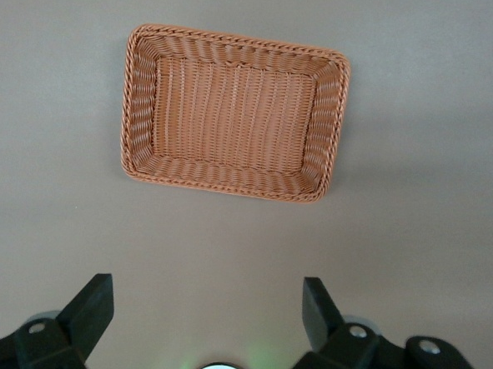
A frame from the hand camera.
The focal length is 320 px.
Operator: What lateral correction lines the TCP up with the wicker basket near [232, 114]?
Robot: right: 1.6 cm
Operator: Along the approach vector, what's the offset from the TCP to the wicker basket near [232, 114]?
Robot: about 41.5 cm
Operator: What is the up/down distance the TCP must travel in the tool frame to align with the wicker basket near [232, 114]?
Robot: up: 12.8 cm
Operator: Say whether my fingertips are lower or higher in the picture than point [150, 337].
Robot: higher
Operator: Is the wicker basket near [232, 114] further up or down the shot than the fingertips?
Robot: up
